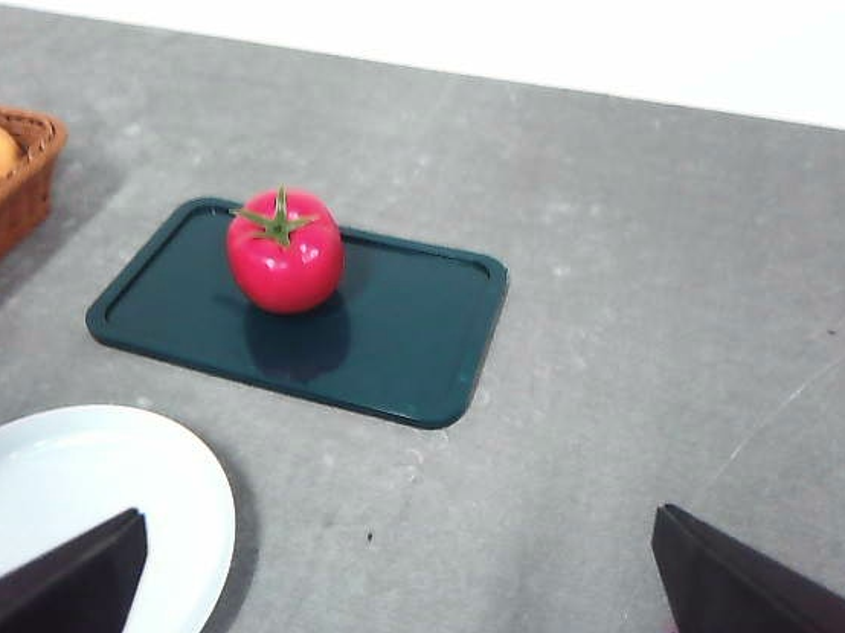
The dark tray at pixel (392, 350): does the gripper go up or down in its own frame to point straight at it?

down

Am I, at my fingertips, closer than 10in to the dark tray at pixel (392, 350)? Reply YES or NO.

NO

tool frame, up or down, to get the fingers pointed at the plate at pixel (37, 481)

down

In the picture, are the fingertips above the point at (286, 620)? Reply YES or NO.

YES

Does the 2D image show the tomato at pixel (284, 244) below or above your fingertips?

above

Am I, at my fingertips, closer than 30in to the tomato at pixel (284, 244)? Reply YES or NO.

YES

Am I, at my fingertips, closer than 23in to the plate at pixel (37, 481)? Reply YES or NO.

YES

